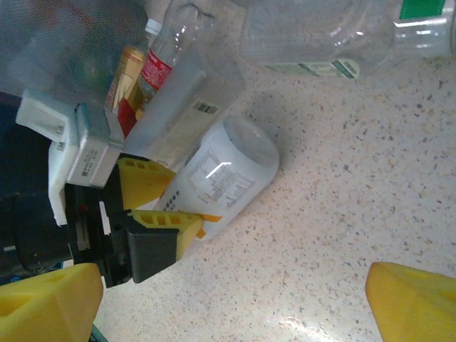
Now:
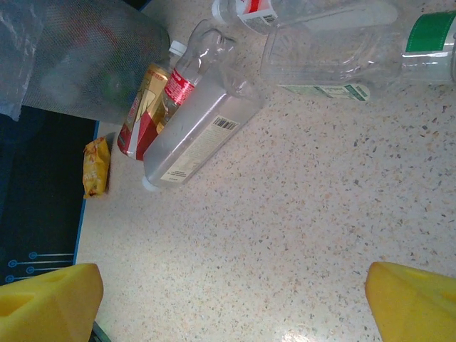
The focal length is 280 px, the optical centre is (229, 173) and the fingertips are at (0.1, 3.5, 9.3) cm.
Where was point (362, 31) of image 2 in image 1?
[350, 1]
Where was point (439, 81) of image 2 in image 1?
[436, 53]
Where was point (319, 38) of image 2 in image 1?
[304, 10]
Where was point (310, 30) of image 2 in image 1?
[293, 1]
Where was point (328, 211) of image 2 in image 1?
[316, 200]
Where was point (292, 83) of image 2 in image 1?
[275, 60]
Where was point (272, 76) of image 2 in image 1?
[253, 53]
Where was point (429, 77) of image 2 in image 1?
[425, 49]
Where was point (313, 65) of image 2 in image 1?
[297, 39]
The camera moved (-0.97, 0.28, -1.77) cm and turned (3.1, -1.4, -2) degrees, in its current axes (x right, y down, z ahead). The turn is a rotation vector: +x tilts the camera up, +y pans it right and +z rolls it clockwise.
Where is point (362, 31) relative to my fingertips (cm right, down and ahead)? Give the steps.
In image 1: (350, 1)
Lens distortion: small
Without the rotation = (350, 1) rotated by (-3.1, 1.4, 2) degrees = (360, 24)
Parallax in y = 24 − 31 = -7 px, too small to triangulate
Estimated depth ≈ 18.1 cm
Right of the camera ≈ 8.7 cm
Down from the camera ≈ -9.3 cm
From the fingertips = (right, down, depth) − fingertips = (8.7, -9.3, 18.1) − (0.1, 3.5, 9.3) = (8.6, -12.8, 8.8) cm
If I closed now, would that point be between the fingertips? no
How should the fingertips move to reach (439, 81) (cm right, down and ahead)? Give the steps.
In image 1: (436, 53)
Lens distortion: small
Without the rotation = (436, 53) rotated by (-3.1, 1.4, 2) degrees = (446, 76)
Parallax in x = 446 − 439 = 7 px, too small to triangulate
Estimated depth ≈ 16.3 cm
Right of the camera ≈ 12.4 cm
Down from the camera ≈ -5.5 cm
From the fingertips = (right, down, depth) − fingertips = (12.4, -5.5, 16.3) − (0.1, 3.5, 9.3) = (12.3, -9.0, 7.0) cm
If I closed now, would that point be between the fingertips? no
